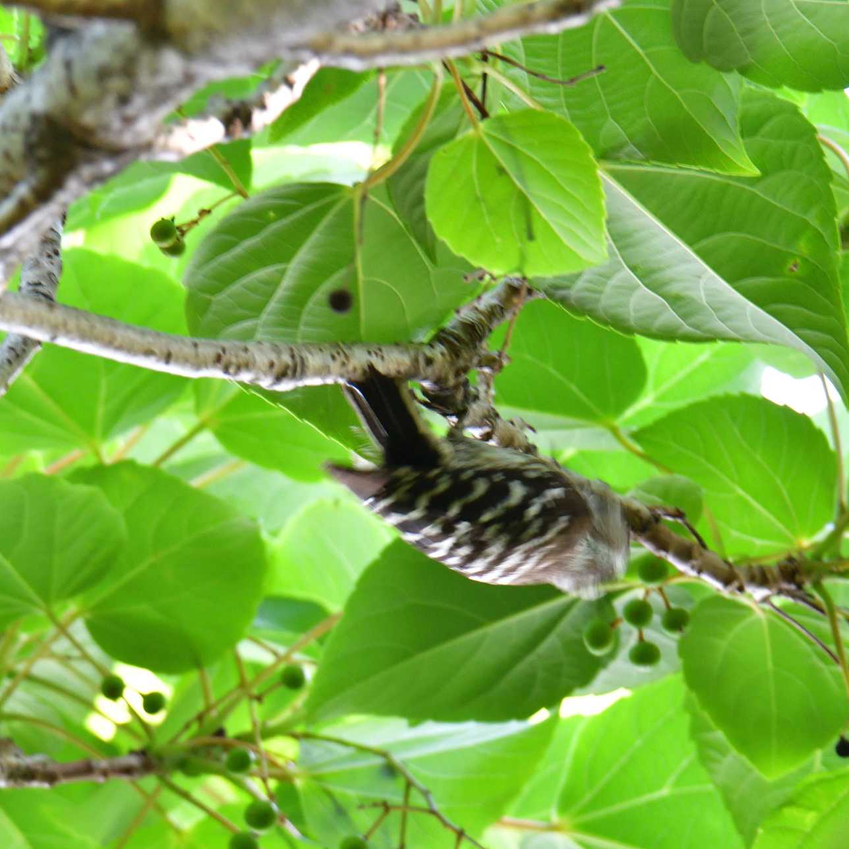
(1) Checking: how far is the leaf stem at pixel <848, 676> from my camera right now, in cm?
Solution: 52.6 cm
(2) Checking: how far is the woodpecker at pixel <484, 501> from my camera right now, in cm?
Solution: 47.9 cm
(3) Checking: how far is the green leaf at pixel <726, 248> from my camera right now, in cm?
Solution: 47.5 cm
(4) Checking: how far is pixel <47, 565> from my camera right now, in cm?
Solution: 58.1 cm
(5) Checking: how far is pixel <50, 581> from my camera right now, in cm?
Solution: 58.7 cm
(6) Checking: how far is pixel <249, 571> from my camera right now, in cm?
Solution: 60.2 cm
